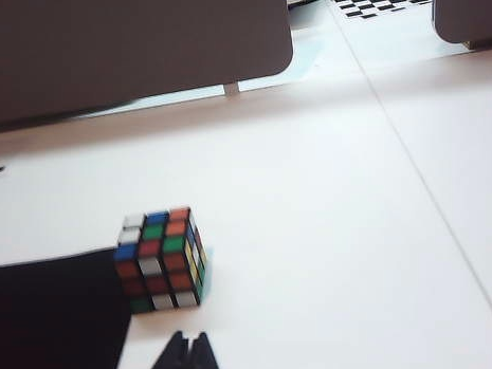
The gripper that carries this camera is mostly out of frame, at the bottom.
Question: tcp to the cube seen at (160, 259) along the approach axis, how far
Answer: Roughly 20.6 cm.

Question: Looking at this frame, should the TCP go left to align with the cube seen at (160, 259)? Yes or no?
Answer: yes

